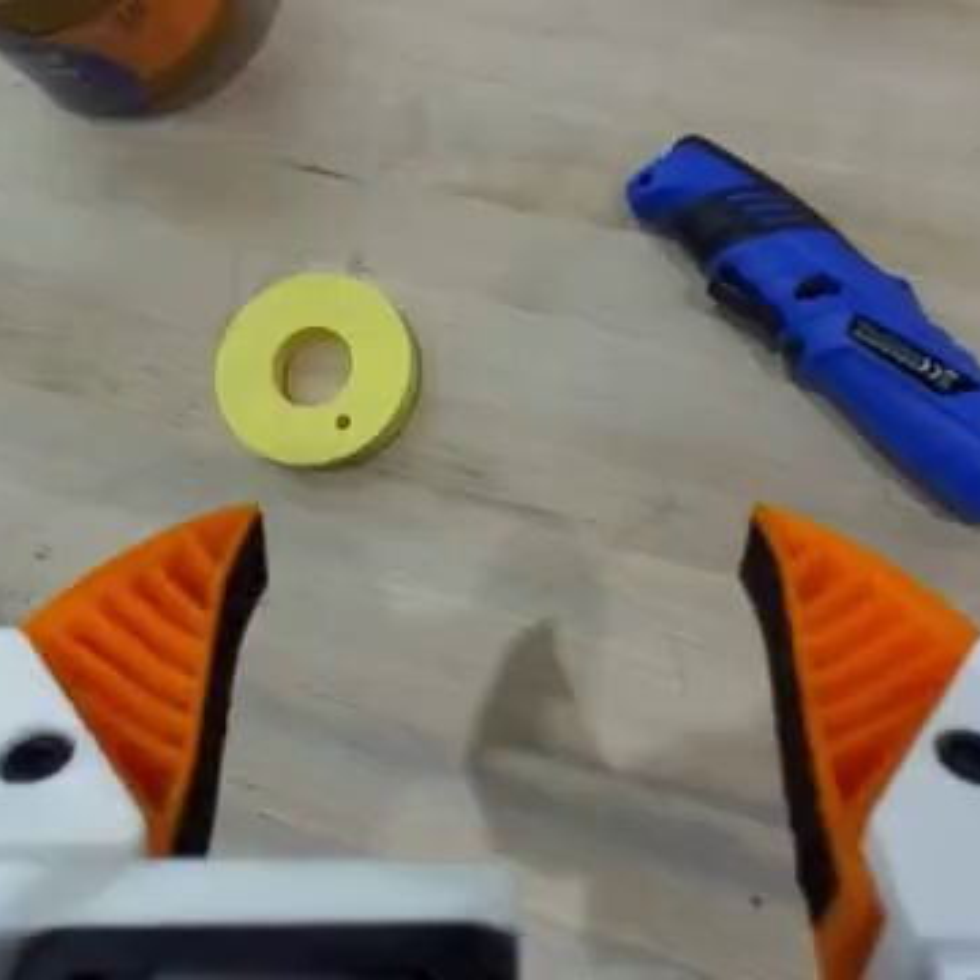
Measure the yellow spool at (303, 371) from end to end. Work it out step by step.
Physical size ≈ 9.2 cm
Edge pixels: (216, 371), (417, 371)
Apparent size = 417 - 216 = 201 px
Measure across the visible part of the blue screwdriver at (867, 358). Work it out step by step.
Physical size ≈ 4.8 cm
Edge pixels: (829, 397), (919, 306)
Apparent size = √((919 - 829)² + (397 - 306)²) = 128 px
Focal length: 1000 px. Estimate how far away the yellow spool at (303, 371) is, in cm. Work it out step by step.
Distance = focal length · physical size / apparent size = 1000 · 9.2 / 201 = 45.8 cm
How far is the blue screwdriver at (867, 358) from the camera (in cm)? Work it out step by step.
Distance = focal length · physical size / apparent size = 1000 · 4.8 / 128 = 37.5 cm
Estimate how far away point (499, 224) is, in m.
0.456
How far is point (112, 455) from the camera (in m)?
0.460
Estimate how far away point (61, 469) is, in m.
0.463
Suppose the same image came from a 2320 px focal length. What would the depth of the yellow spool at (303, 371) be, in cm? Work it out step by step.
Distance = focal length · physical size / apparent size = 2320 · 9.2 / 201 = 106.2 cm
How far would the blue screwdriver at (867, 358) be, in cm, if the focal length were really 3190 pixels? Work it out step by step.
Distance = focal length · physical size / apparent size = 3190 · 4.8 / 128 = 119.6 cm
